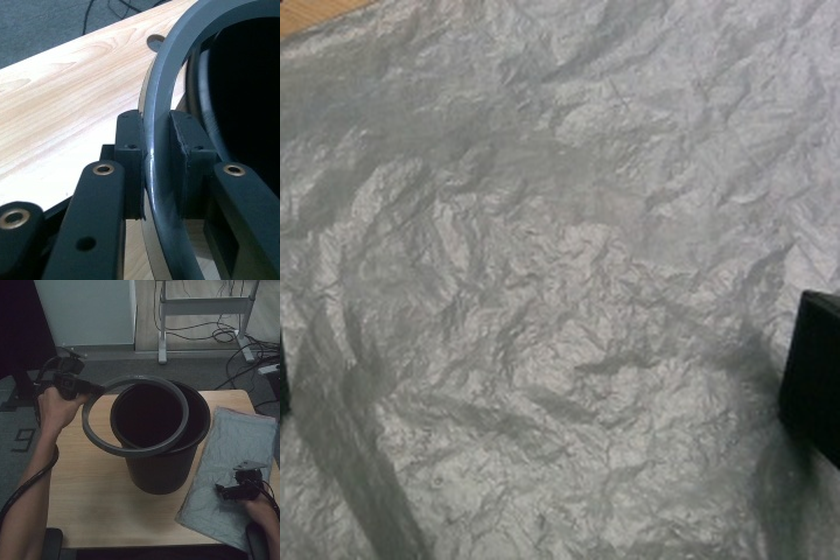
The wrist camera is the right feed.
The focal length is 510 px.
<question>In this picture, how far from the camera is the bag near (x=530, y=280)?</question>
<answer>0.106 metres.</answer>
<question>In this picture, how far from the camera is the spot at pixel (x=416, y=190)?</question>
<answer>0.112 metres.</answer>
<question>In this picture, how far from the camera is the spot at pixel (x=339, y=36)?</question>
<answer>0.131 metres.</answer>
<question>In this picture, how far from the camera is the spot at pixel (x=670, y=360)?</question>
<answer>0.103 metres.</answer>
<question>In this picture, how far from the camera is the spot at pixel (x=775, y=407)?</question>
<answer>0.103 metres.</answer>
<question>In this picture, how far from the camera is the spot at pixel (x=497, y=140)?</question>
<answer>0.121 metres.</answer>
